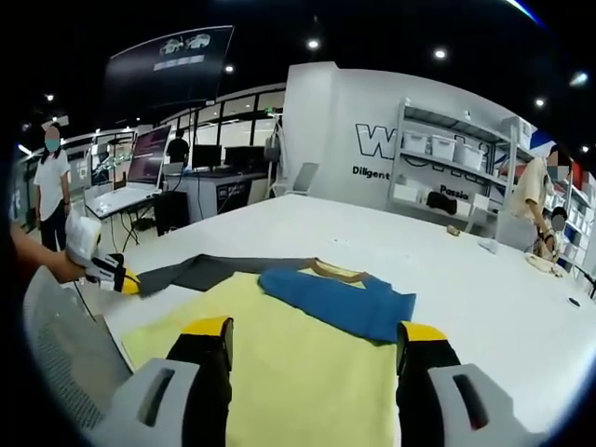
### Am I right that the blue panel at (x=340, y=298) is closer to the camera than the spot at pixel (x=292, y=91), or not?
Yes.

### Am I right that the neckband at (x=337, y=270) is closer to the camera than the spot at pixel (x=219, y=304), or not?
No.

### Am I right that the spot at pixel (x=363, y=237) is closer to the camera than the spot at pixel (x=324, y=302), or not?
No.

